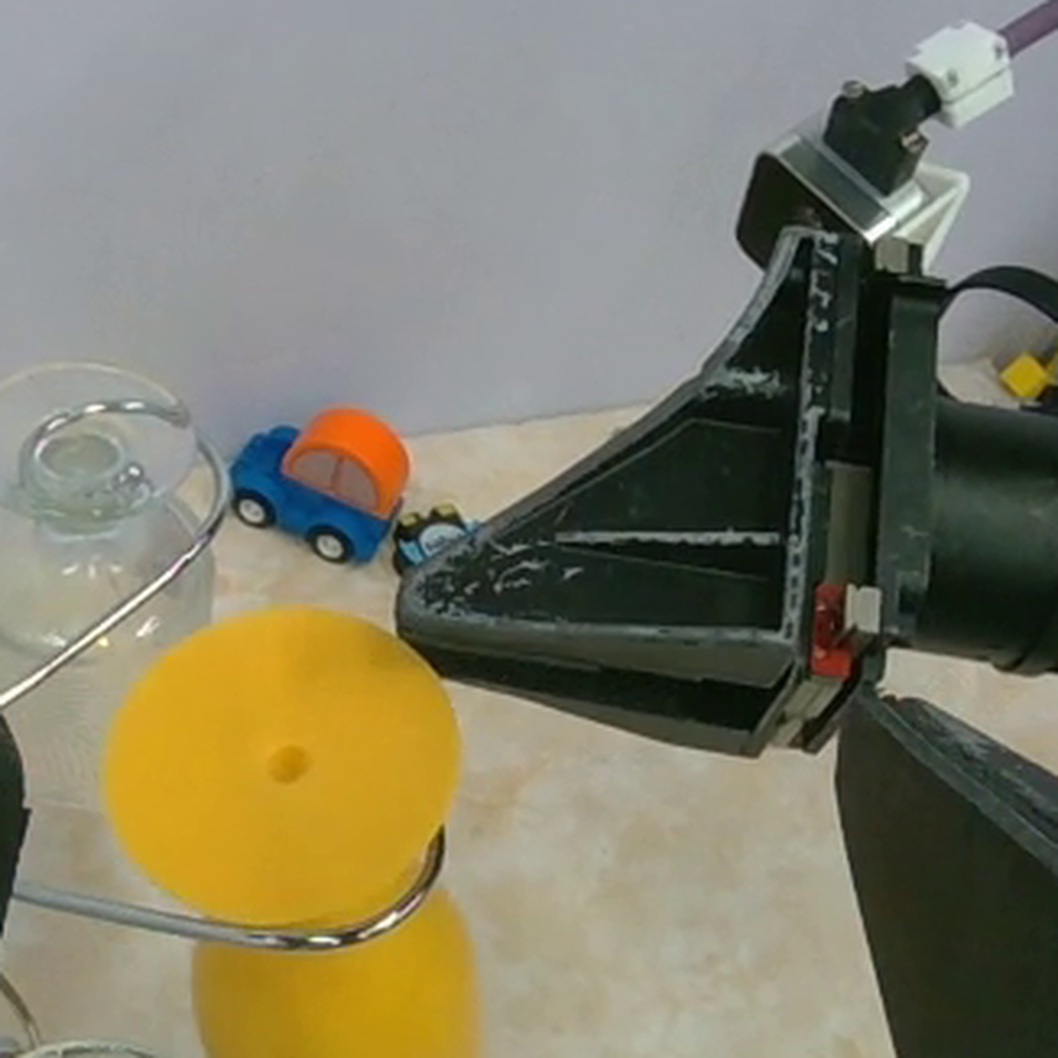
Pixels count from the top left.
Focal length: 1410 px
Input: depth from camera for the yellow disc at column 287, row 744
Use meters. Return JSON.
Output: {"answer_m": 0.297}
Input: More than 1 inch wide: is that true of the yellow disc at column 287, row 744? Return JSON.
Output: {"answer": true}
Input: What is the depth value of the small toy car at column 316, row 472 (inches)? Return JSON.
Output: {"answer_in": 29.9}
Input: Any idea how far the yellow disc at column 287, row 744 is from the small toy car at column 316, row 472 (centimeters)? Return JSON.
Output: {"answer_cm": 47.3}
